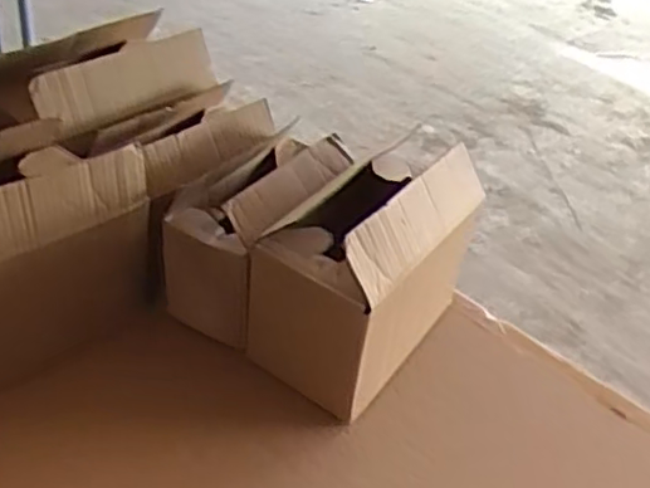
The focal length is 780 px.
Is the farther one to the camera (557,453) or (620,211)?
(620,211)

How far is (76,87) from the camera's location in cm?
82.0

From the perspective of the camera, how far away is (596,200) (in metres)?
2.490

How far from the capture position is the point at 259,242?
0.724m

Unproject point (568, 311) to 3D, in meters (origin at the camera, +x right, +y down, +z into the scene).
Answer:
(0.671, 0.185, 2.146)

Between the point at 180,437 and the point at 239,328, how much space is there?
13.2 cm

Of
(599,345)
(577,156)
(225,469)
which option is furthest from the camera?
(577,156)

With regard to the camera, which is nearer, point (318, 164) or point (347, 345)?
point (347, 345)

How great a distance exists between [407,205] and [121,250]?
0.918 feet

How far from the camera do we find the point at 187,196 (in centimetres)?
79.5

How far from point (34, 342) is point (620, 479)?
1.887 ft

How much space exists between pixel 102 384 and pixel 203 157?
25.3cm

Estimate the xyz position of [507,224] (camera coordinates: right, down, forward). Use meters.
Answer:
(0.557, -0.060, 2.379)

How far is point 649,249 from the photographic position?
236.2 centimetres

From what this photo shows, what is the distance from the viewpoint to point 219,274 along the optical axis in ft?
2.552

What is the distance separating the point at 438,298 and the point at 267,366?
21.0 cm

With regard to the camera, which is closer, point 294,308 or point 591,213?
point 294,308

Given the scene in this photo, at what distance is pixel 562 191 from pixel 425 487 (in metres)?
1.961

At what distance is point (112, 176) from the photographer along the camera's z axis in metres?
0.709

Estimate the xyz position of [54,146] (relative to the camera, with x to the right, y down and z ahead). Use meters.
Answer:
(-0.278, -0.100, 0.797)

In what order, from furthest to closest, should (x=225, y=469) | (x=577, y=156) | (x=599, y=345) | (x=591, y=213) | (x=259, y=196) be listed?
(x=577, y=156) → (x=591, y=213) → (x=599, y=345) → (x=259, y=196) → (x=225, y=469)

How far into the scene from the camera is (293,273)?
0.705 metres

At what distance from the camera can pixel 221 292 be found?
2.597ft
